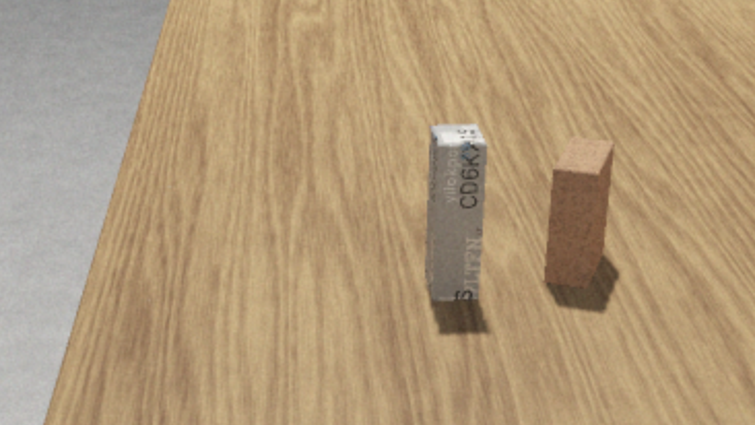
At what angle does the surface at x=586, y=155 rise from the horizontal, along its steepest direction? approx. 0 degrees
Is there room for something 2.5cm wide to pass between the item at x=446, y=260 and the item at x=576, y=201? yes
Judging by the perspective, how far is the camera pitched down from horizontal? approx. 24 degrees
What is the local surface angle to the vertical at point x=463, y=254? approx. 0 degrees
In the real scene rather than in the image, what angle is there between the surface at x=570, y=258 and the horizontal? approx. 90 degrees
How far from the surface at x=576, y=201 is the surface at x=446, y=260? approx. 7.6cm
